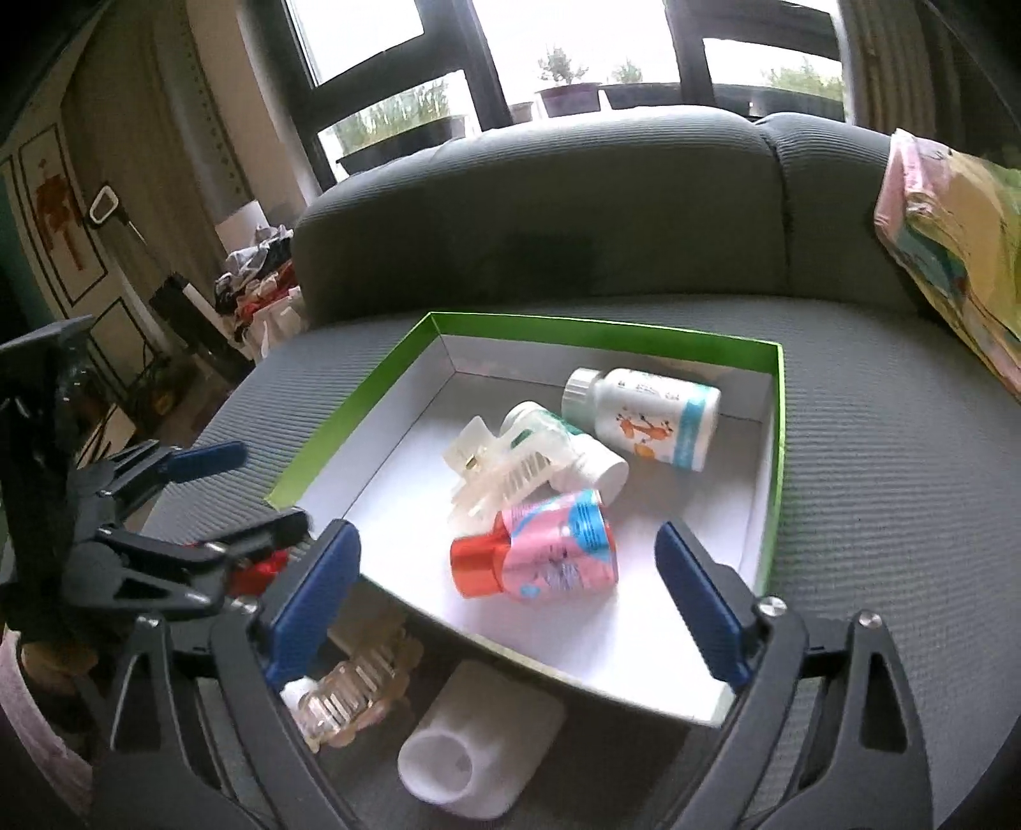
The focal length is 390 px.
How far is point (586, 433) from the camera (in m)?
0.250
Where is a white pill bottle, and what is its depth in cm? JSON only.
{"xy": [650, 416], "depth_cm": 21.3}
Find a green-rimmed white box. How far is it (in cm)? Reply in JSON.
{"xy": [370, 468], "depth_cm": 29.7}
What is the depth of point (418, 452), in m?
0.308
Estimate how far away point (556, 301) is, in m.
0.454
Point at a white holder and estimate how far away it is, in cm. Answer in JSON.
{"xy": [487, 730], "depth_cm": 13.5}
